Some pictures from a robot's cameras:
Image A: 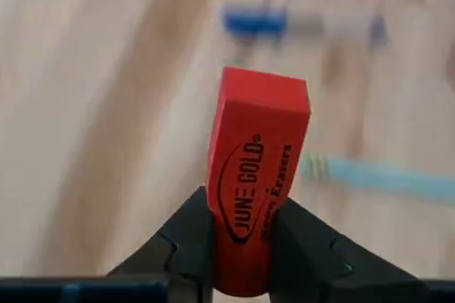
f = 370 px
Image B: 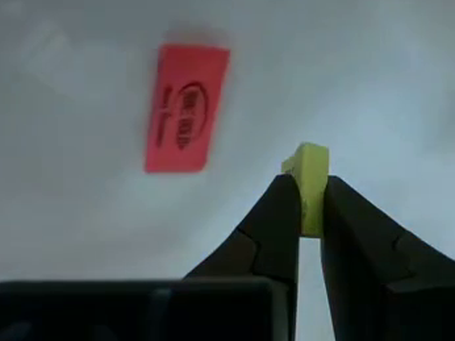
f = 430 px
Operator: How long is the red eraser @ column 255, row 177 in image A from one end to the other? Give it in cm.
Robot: I'd put the red eraser @ column 255, row 177 in image A at 5.3cm.
